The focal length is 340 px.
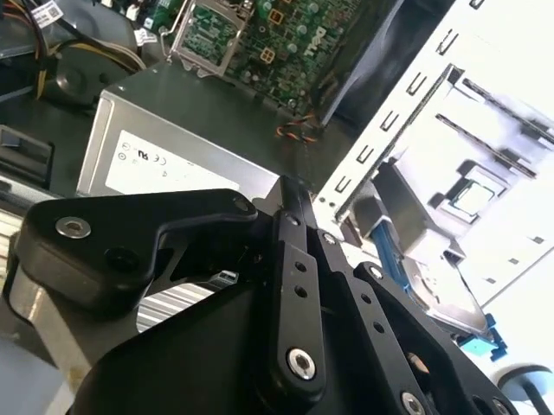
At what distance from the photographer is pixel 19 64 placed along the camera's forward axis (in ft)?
0.838

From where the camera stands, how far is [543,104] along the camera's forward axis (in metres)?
0.344

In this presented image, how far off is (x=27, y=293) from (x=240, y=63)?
29.0 centimetres

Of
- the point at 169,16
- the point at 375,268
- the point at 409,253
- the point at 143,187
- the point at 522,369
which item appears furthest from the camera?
the point at 522,369

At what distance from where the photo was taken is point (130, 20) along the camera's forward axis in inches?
12.00

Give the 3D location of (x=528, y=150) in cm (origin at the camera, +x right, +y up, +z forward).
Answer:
(26.8, 6.1, 36.0)

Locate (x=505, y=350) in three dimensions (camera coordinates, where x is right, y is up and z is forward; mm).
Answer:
(202, -127, 299)

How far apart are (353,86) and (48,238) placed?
17.0cm

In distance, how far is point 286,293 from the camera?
7.7cm

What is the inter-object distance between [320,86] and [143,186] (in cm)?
14.5

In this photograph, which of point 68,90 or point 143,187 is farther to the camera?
point 68,90

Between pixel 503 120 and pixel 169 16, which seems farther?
pixel 503 120

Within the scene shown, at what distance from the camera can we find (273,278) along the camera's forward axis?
8.3cm

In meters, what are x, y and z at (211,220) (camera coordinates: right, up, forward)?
(-0.018, -0.004, 0.094)

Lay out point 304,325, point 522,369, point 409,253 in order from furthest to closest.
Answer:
1. point 522,369
2. point 409,253
3. point 304,325

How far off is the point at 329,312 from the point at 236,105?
239 mm

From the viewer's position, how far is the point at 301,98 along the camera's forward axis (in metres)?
0.333

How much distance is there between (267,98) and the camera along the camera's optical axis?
13.21 inches

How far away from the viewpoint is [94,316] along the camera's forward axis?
0.220 ft

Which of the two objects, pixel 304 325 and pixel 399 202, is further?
pixel 399 202

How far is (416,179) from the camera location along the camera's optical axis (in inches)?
15.01

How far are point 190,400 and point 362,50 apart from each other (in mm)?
191

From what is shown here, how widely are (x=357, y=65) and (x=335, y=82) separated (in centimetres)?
3.6
